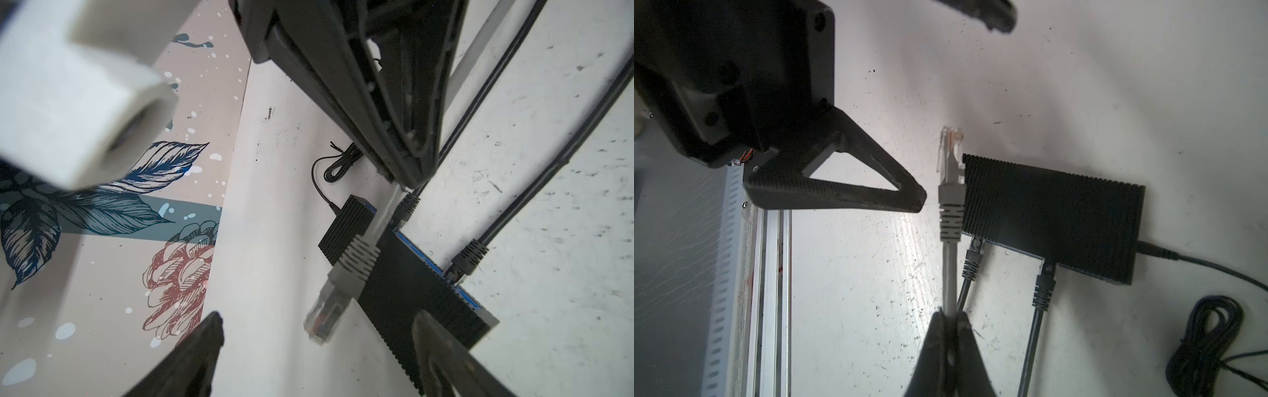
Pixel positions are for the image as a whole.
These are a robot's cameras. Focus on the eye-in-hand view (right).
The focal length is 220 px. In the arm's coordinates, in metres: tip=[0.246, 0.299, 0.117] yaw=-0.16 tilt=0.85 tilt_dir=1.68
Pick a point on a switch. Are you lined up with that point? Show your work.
Switch: at (1052, 213)
Spot straight below the gripper: (983, 300)
Error right in the picture ≈ 0.060 m
Error up in the picture ≈ 0.059 m
Picture right, in the arm's axes = (cos(yaw), sin(yaw)) = (cos(-0.16), sin(-0.16)) = (0.987, -0.159)
Picture up, in the arm's axes = (-sin(yaw), cos(yaw)) = (0.159, 0.987)
Move = error right * picture right + error up * picture up = 0.060 * (0.987, -0.159) + 0.059 * (0.159, 0.987) = (0.069, 0.049) m
Goal = tip + move = (0.246, 0.299) + (0.069, 0.049) = (0.315, 0.348) m
Distance to move = sqrt(0.069^2 + 0.049^2) = 0.085 m
Lined up (within 0.02 m)? 0.085 >= 0.02, so no
